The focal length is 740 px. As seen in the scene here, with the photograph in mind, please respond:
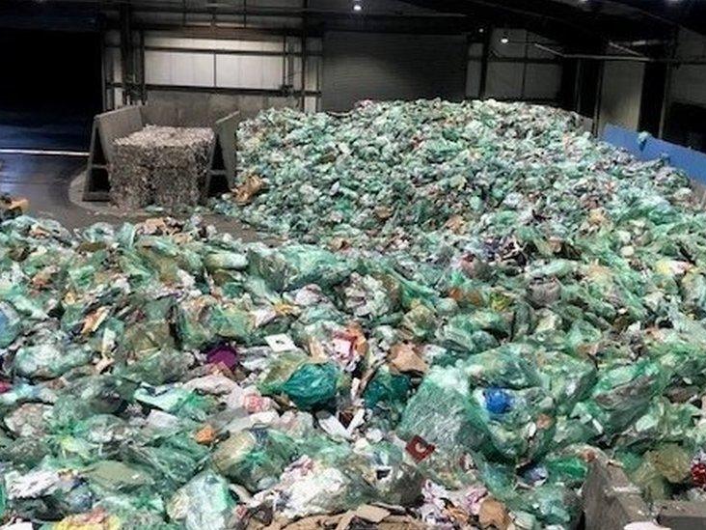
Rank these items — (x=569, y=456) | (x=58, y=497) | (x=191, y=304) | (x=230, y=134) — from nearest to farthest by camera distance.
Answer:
(x=58, y=497)
(x=569, y=456)
(x=191, y=304)
(x=230, y=134)

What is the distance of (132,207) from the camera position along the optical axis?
38.7 feet

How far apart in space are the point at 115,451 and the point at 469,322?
8.58ft

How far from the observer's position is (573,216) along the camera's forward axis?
856 cm

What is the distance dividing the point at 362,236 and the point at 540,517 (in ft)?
20.6

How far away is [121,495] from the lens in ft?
10.8

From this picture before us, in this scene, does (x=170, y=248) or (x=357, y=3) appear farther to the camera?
(x=357, y=3)

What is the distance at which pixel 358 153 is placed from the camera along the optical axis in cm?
1231

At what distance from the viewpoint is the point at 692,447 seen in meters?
3.99

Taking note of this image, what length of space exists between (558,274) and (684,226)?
8.65ft

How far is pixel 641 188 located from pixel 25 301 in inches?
300

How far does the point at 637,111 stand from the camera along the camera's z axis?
17271mm

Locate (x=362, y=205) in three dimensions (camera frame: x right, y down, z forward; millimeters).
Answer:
(129, -850, 10572)

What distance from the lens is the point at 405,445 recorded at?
389cm

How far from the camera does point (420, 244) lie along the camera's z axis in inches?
333

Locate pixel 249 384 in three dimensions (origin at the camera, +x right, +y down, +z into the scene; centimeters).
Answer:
(-62, 72, 445)

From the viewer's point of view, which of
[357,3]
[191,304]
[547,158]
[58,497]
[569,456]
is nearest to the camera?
[58,497]

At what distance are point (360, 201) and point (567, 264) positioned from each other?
4.62 metres

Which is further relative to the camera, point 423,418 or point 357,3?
point 357,3

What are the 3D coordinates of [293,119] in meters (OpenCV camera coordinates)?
(-1.22, -2.99, 15.28)

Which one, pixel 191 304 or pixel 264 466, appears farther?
pixel 191 304

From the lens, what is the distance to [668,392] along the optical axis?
4586 mm

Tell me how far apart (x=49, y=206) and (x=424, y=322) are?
898 centimetres
